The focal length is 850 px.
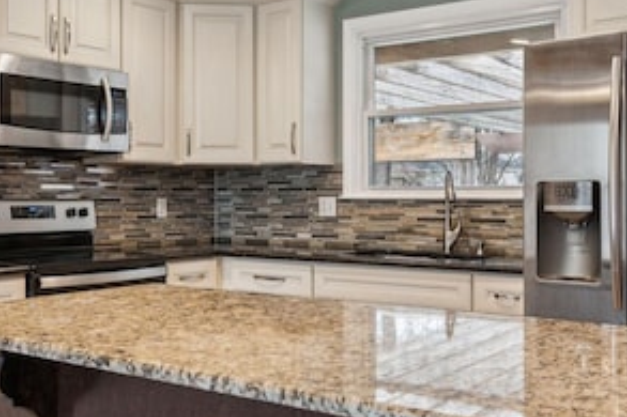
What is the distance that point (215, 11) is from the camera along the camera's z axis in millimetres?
4458

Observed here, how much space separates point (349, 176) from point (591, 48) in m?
1.82

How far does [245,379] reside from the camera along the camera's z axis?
4.24 ft

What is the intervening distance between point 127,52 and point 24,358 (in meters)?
2.52

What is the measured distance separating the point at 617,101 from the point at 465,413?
203 centimetres

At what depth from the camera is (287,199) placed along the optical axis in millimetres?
4804

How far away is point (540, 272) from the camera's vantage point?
10.1ft

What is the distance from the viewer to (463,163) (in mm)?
4270

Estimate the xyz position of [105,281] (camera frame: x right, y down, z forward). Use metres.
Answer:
(-0.90, 0.31, 3.68)

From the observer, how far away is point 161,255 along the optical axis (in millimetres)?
4114

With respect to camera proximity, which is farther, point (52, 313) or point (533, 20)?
point (533, 20)

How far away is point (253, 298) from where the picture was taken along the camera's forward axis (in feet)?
7.24

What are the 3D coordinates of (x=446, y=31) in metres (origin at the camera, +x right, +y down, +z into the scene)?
(0.67, -0.90, 4.28)

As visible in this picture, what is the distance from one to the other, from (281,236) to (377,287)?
1143 millimetres

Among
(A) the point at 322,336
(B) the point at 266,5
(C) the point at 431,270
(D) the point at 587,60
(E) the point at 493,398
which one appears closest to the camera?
(E) the point at 493,398

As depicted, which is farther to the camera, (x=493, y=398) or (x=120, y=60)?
(x=120, y=60)

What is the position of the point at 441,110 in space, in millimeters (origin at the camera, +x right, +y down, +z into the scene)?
(648, -500, 4307)

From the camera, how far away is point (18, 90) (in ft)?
11.7

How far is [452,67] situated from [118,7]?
1689 mm

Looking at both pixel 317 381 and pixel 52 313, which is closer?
pixel 317 381

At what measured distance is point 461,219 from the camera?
415 cm

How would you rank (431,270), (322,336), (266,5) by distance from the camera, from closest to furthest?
(322,336)
(431,270)
(266,5)

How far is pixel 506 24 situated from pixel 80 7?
6.63ft
